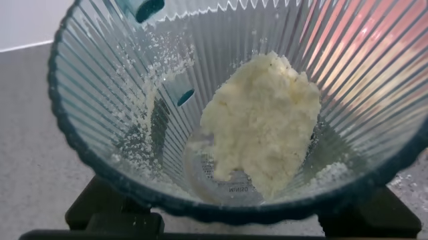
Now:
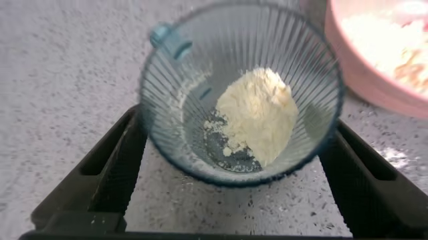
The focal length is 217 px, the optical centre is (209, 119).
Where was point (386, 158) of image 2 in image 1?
hidden
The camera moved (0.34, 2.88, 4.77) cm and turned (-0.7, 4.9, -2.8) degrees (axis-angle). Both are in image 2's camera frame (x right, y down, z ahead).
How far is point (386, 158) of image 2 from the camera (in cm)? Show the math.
In image 1: hidden, so can't triangulate
Depth ≈ 16.8 cm
